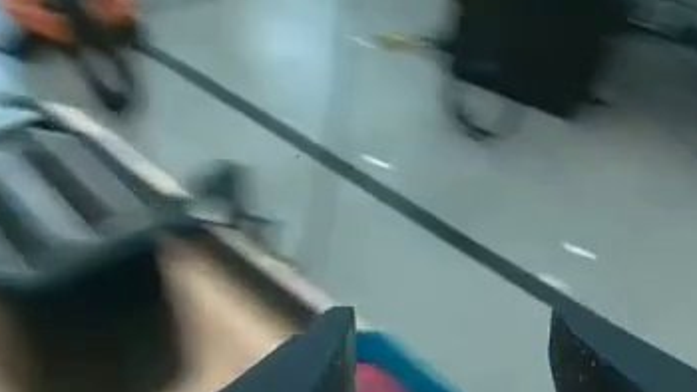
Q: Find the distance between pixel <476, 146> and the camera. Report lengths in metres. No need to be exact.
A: About 2.34 metres
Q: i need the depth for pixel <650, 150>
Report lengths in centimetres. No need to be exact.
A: About 239 centimetres
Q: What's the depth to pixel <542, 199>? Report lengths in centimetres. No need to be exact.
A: About 211 centimetres
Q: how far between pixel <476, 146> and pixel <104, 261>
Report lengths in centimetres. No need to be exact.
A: About 204 centimetres
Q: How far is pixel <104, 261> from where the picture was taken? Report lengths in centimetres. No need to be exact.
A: About 41 centimetres
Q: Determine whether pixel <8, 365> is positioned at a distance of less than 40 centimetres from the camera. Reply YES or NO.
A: NO
